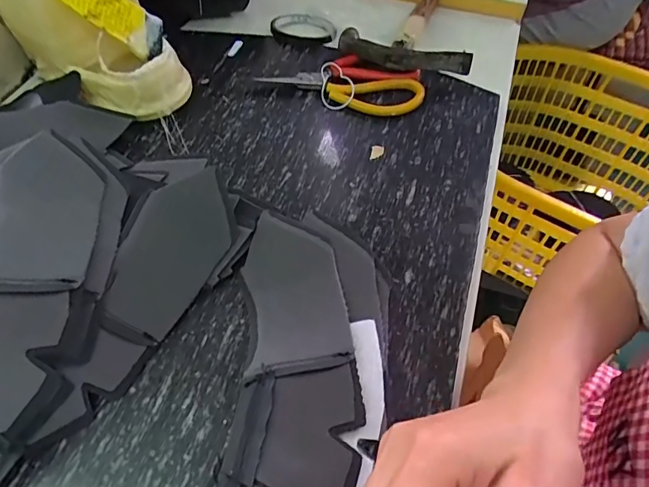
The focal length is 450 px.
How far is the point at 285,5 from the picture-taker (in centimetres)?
62.7

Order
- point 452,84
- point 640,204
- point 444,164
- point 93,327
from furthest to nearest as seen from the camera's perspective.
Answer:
1. point 640,204
2. point 452,84
3. point 444,164
4. point 93,327

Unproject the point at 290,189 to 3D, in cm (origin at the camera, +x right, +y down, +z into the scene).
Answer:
(-3.1, -4.8, 40.6)

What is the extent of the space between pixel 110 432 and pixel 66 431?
0.028m

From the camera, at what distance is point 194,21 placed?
0.569m

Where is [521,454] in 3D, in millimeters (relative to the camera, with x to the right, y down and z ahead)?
(78, 84, 178)

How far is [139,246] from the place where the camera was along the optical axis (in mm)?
329

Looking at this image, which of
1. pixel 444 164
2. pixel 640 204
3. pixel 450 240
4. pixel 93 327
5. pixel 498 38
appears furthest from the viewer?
pixel 640 204

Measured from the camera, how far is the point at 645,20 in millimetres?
1026

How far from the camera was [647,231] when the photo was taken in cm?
28.8

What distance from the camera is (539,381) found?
9.20 inches

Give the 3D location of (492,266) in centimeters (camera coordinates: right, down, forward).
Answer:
(34.5, 4.7, 91.9)

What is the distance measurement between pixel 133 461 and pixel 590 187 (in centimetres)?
114.2

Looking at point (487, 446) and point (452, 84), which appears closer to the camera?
point (487, 446)

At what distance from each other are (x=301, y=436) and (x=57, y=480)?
0.155 m

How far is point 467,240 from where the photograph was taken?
0.379 metres

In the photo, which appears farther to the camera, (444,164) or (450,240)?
(444,164)

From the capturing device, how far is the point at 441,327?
333 mm

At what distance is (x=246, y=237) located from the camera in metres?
0.357

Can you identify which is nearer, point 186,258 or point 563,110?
point 186,258

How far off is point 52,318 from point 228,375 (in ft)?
0.383

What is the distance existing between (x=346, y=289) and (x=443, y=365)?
0.087 meters

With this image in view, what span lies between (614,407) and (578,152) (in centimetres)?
94.7
